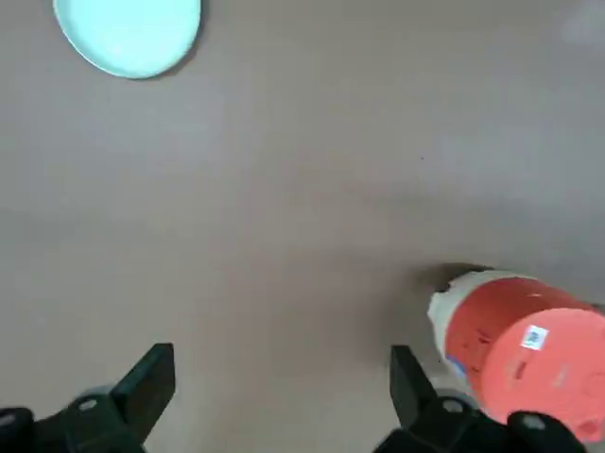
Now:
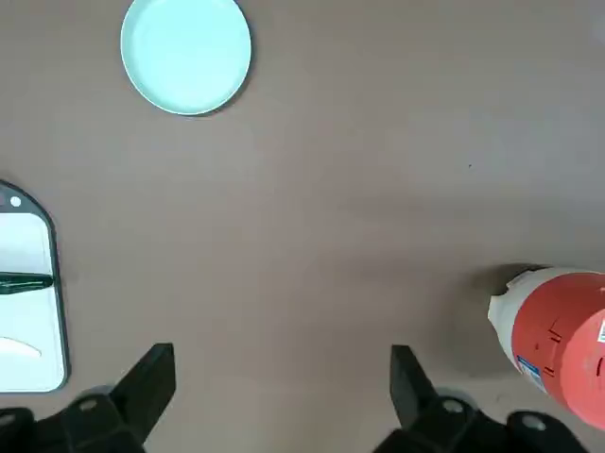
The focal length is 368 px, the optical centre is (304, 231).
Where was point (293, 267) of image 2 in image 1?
[235, 249]
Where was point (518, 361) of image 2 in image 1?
[448, 359]
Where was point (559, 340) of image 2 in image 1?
[486, 341]
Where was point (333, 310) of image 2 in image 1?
[273, 296]
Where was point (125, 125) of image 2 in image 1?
[59, 81]
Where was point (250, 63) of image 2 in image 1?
[202, 27]
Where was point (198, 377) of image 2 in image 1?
[129, 356]
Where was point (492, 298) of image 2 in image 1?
[435, 295]
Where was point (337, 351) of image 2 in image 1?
[275, 338]
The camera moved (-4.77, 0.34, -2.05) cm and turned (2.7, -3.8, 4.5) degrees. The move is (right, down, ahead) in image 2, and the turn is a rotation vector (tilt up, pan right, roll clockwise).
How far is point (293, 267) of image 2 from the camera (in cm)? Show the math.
Same point in image 1: (235, 249)
Lens distortion: small
With the camera's turn undone = (235, 249) rotated by (-2.7, 3.8, -4.5) degrees = (262, 271)
Shift in x = 262 − 293 = -31 px
Pixels from centre = 262 − 304 = -42 px
Depth = (focal length × move right − pixels from centre × move ahead) ÷ shift = (368 × (-4.77) − (-42) × (-2.05)) ÷ (-31) = (-1755.36 − 86.1) ÷ (-31) = -1841.46 ÷ (-31) = 59.4 cm
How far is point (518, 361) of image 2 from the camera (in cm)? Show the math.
Same point in image 1: (448, 359)
Lens distortion: small
With the camera's turn undone = (448, 359) rotated by (-2.7, 3.8, -4.5) degrees = (491, 370)
Shift in x = 491 − 518 = -27 px
Pixels from centre = 491 − 304 = 187 px
Depth = (focal length × move right − pixels from centre × move ahead) ÷ shift = (368 × (-4.77) − 187 × (-2.05)) ÷ (-27) = (-1755.36 − (-383.35)) ÷ (-27) = -1372.01 ÷ (-27) = 50.8 cm
